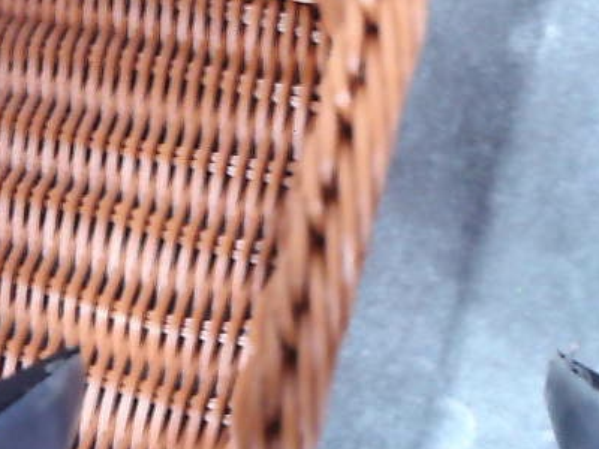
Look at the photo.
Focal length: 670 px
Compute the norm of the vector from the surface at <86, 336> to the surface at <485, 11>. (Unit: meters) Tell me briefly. Roughly 0.136 m in a straight line.
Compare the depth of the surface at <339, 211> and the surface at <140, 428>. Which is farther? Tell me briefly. My answer is the surface at <140, 428>.
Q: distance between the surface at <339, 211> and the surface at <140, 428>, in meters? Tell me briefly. Around 0.098 m, point to point.
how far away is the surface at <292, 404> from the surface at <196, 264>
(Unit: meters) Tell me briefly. 0.074 m
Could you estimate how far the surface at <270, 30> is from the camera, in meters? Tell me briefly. The camera is 0.181 m from the surface at <270, 30>.
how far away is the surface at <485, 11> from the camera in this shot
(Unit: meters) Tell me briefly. That's 0.173 m.
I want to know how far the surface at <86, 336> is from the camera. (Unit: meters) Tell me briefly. Estimated at 0.186 m.
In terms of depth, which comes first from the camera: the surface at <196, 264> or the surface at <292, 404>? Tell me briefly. The surface at <292, 404>.
